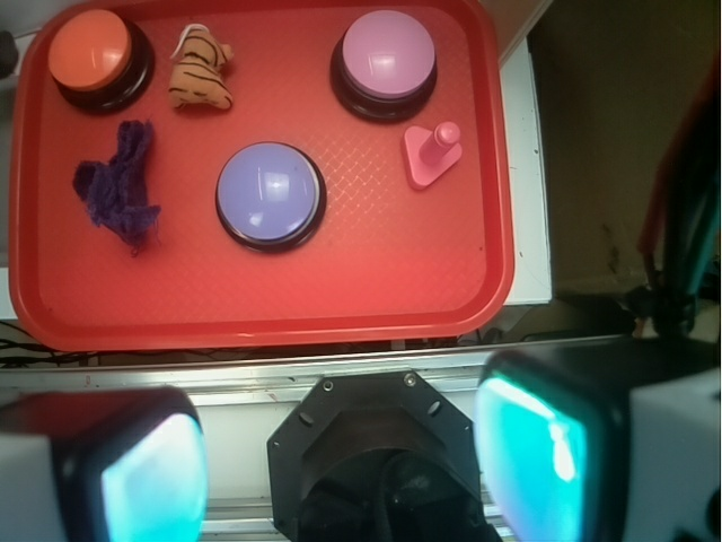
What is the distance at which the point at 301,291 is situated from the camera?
29.9 cm

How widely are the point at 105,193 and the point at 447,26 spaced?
0.311 meters

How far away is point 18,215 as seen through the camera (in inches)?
11.07

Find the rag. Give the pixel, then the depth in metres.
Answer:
(117, 188), 0.254 metres

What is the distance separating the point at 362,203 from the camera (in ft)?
0.999

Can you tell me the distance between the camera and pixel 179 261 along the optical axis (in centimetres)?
29.7

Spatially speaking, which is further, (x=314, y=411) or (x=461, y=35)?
(x=461, y=35)

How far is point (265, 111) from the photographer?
0.306m

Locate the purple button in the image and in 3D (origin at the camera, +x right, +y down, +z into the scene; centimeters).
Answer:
(272, 194), at (-5.1, -5.9, 27.1)

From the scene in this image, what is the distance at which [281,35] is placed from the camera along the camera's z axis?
12.18 inches

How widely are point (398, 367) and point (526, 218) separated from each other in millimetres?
168

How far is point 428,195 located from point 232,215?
15.7 cm

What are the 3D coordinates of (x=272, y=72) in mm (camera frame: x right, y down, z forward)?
(-59, -172, 307)

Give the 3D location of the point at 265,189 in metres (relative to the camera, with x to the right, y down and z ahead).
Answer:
(-0.056, -0.064, 0.271)

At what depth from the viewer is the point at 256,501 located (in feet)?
0.943

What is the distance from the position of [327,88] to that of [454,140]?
11.9 centimetres

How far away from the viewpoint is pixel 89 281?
29.4 cm
